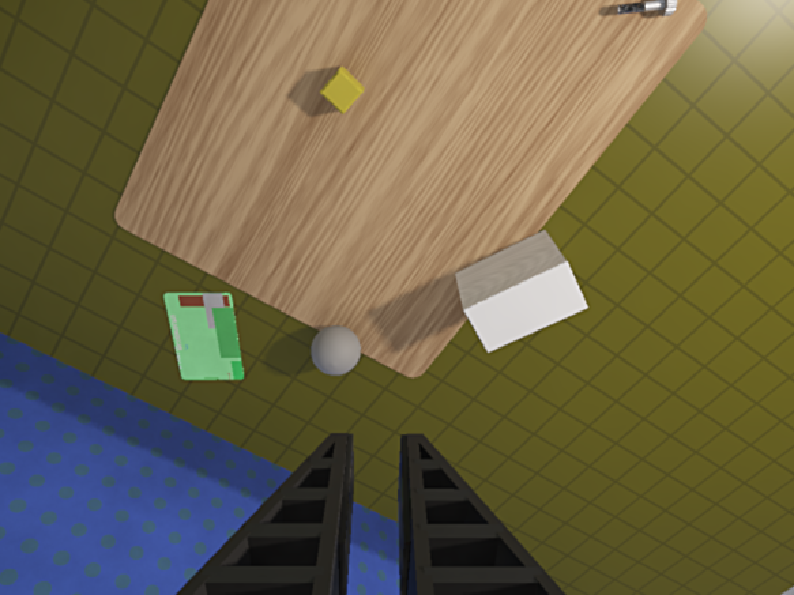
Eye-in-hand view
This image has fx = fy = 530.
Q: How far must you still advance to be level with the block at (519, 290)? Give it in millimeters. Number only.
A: 229
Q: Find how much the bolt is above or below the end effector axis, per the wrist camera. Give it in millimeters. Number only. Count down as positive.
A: -81
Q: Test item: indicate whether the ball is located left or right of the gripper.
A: left
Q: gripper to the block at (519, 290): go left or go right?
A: right
